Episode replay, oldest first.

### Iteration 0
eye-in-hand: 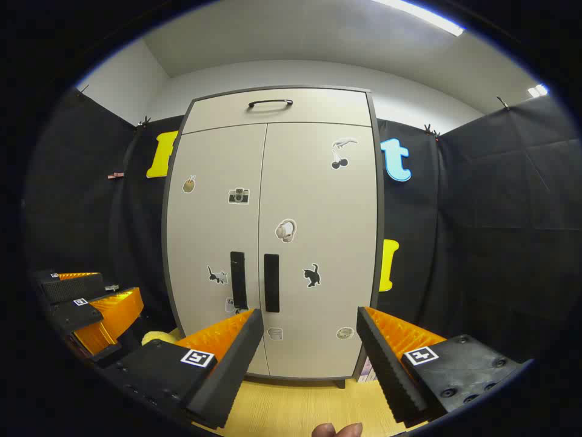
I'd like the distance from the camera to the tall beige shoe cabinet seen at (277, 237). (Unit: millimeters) 363 mm.
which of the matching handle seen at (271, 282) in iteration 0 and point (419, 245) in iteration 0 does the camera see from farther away Point (419, 245) in iteration 0.

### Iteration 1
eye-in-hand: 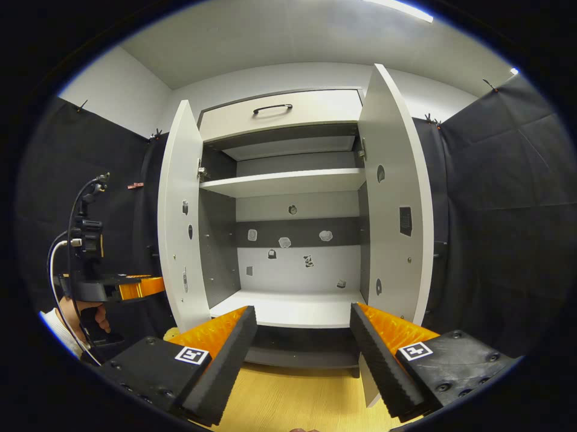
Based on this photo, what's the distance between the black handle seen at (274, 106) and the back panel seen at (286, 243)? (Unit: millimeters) 516 mm.
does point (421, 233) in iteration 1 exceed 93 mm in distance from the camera Yes.
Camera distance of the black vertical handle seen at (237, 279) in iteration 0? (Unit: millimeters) 361 mm.
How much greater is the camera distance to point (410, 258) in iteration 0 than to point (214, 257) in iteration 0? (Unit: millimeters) 348 mm.
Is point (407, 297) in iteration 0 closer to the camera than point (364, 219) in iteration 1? No.
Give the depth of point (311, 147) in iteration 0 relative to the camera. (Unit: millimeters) 364 mm.
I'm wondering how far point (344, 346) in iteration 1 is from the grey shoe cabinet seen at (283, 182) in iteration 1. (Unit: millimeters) 617 mm.
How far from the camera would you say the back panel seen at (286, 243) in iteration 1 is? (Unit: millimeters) 652 mm.
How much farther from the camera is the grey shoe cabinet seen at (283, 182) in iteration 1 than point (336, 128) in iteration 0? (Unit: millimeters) 130 mm.
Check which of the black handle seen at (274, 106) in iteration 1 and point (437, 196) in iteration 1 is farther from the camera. Point (437, 196) in iteration 1.
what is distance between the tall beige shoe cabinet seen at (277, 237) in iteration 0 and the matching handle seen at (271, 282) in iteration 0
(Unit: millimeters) 108 mm.
